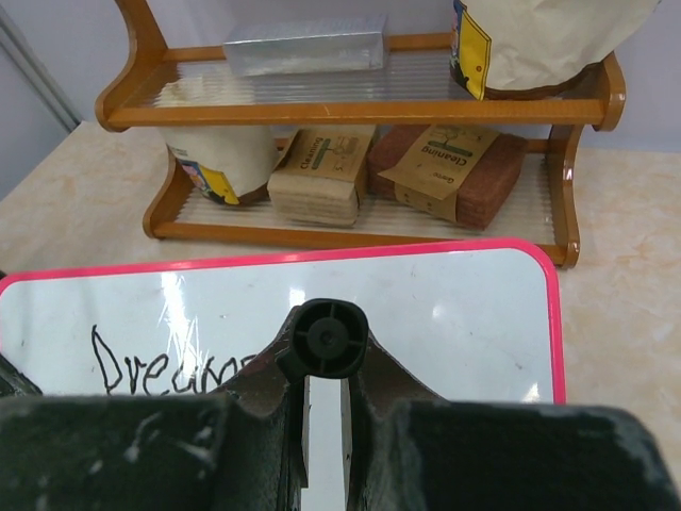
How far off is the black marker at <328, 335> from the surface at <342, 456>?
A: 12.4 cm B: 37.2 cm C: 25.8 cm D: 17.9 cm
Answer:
D
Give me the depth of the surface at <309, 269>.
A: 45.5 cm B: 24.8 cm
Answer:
B
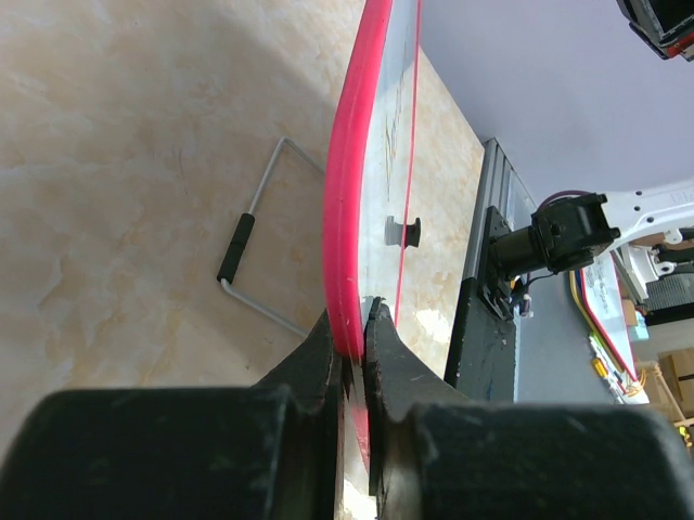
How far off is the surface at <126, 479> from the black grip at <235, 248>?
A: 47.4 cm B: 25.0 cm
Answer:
B
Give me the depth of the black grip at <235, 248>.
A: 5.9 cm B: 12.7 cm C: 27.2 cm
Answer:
C
